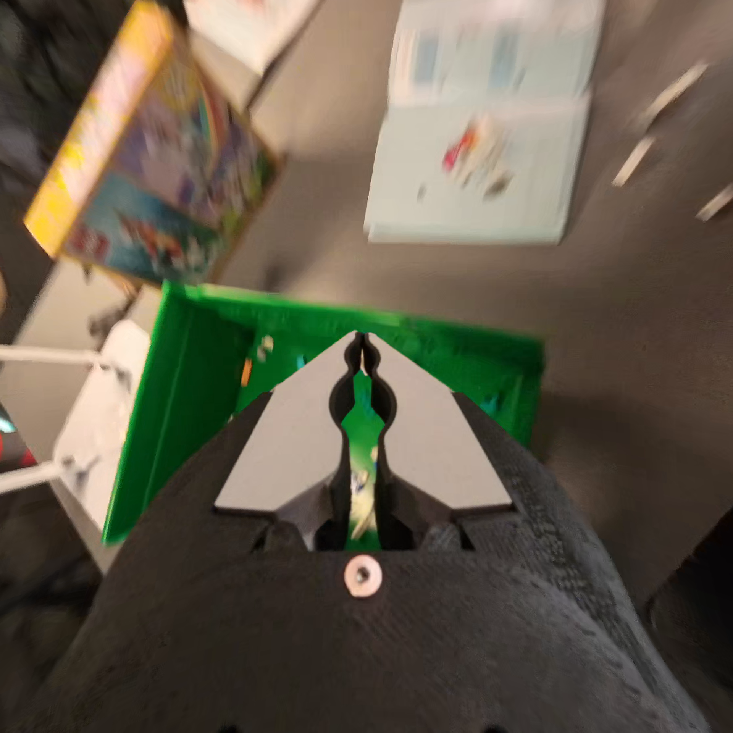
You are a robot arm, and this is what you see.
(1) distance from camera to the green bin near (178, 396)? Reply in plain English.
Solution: I'd say 27.8 cm.
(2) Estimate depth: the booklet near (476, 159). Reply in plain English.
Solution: 26.9 cm or so.
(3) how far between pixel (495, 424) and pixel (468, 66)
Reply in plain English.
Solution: The distance is about 34.9 cm.
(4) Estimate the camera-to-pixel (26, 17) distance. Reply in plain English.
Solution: That's 164.7 cm.
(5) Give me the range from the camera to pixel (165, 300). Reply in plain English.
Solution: It's 25.1 cm away.
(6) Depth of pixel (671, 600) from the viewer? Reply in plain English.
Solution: Approximately 28.2 cm.
